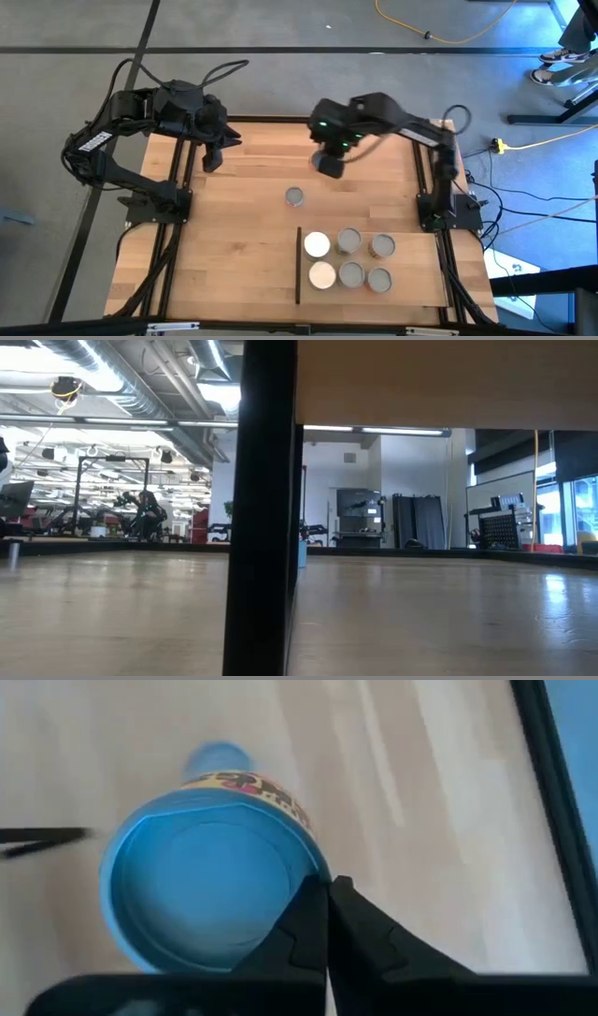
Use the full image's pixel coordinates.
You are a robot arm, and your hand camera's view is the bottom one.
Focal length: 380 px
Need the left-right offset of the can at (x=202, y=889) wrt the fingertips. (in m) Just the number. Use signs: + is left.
0.036
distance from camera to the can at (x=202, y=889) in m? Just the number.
0.119
